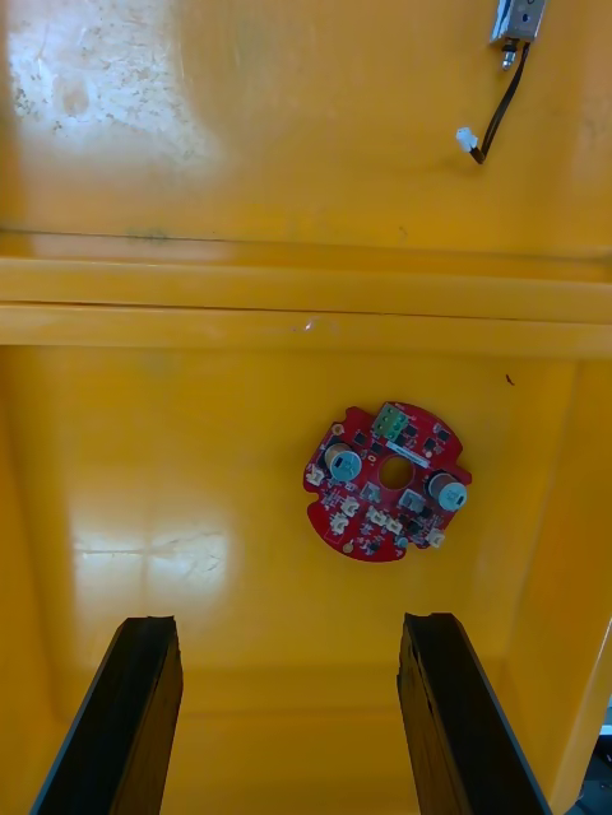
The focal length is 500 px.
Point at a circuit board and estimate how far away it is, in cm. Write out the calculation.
Pixel: (353, 507)
Endpoints: (345, 554), (427, 411)
Apparent size = sqrt((427 - 345)**2 + (554 - 411)**2) = 165 px
Actual size ~ 9.1 cm
Distance from the camera = focal length * actual size / apparent size = 500 * 9.1 / 165 = 27.6 cm
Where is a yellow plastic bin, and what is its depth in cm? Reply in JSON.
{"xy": [328, 210], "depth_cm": 23.2}
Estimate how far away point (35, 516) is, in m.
0.276
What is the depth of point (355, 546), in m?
0.279
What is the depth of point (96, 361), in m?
0.247
